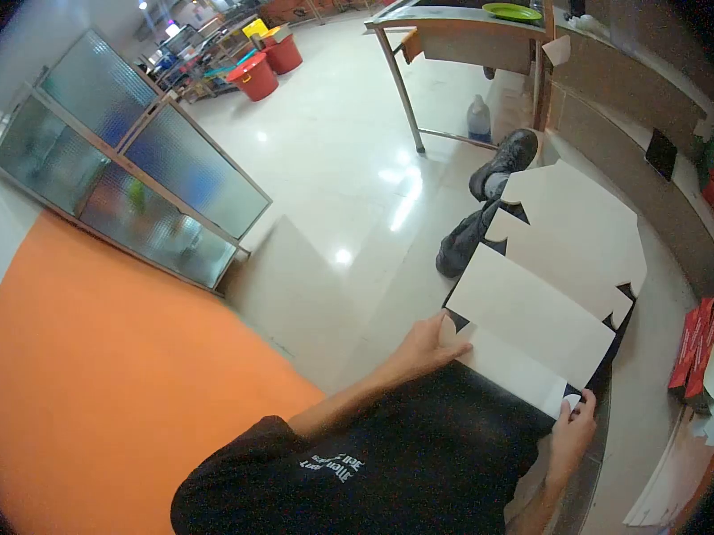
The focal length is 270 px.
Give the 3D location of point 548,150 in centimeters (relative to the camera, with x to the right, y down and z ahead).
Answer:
(49.9, -30.5, 53.3)

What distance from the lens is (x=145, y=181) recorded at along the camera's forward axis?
895mm

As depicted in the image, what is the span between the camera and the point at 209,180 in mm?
1187

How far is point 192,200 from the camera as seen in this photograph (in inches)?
45.87

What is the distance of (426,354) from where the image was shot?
34.7cm

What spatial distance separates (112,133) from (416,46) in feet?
4.54

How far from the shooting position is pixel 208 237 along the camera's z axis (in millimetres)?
1321

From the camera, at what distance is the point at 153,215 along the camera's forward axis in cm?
99.0

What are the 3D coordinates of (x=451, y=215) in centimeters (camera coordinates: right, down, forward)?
(33.2, -18.1, 90.5)

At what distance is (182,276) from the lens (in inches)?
48.43

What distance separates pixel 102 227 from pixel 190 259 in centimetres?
53.8

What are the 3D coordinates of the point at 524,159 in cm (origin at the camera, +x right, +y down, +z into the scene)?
(44.6, -28.6, 58.2)

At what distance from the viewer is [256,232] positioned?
1591 millimetres

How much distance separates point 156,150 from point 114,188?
0.833 feet

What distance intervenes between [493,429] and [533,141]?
2.277ft

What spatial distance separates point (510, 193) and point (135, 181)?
131.3 centimetres

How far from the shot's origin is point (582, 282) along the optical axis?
322mm
